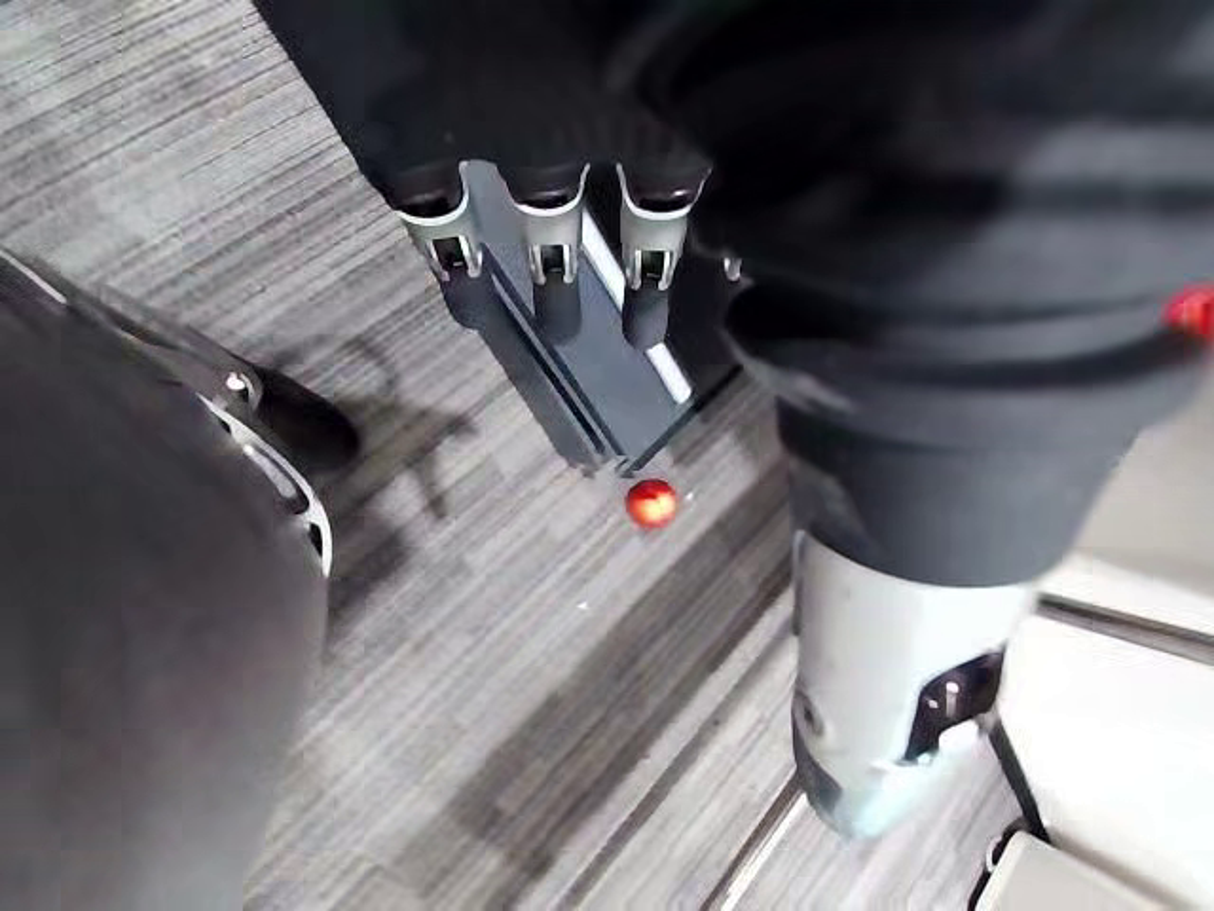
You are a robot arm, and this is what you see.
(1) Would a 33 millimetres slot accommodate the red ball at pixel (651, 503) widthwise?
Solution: No
